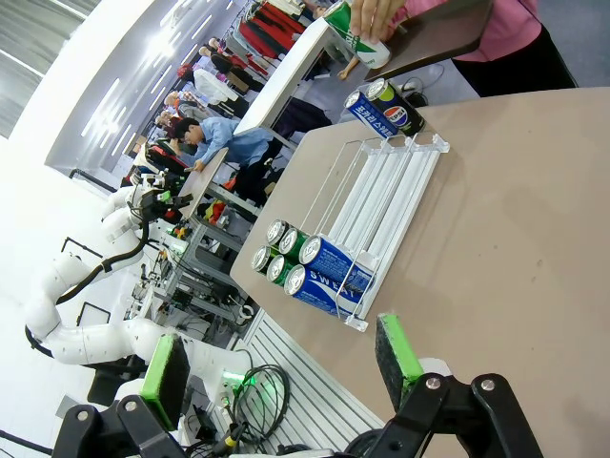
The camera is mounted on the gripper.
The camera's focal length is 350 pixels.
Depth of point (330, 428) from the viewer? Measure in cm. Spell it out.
Seventy centimetres.

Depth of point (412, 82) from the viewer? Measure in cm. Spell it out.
Two hundred fifty-two centimetres.

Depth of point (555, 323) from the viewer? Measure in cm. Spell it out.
Thirty-two centimetres.

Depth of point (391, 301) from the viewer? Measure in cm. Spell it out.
Fifty-five centimetres.

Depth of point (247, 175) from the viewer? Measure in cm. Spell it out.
Two hundred eighty-eight centimetres.

